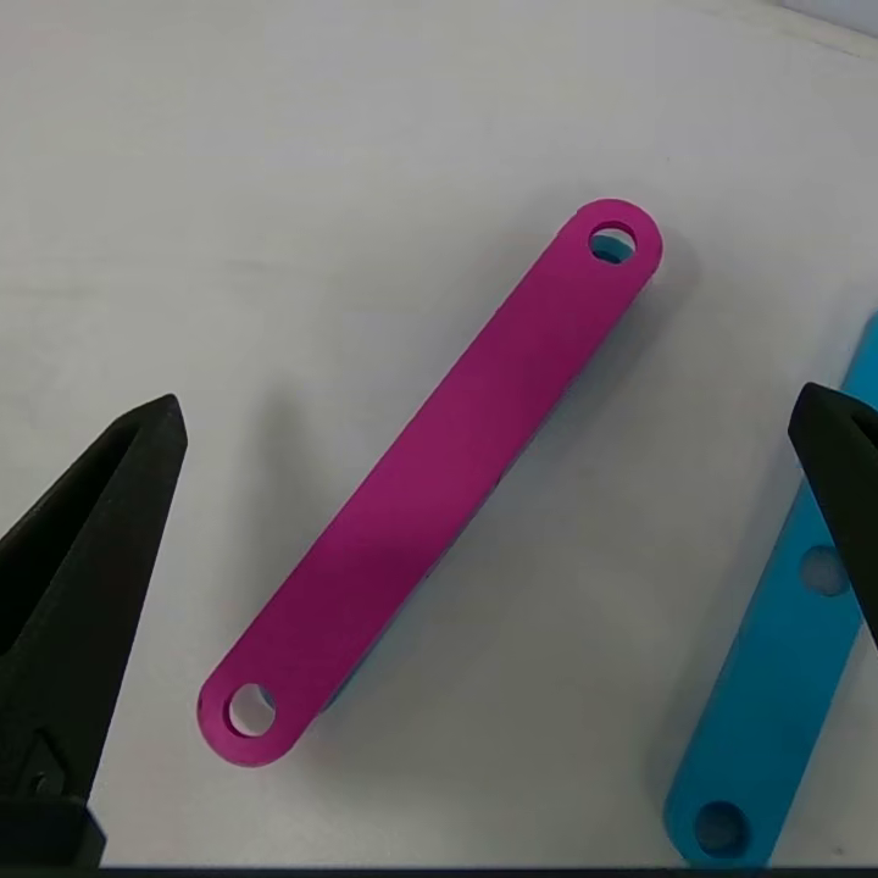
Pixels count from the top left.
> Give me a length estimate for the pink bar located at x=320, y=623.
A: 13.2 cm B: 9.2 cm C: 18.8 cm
A
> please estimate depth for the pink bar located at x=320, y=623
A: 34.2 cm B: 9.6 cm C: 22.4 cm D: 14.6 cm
D
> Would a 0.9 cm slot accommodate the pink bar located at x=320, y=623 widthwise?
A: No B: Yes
A
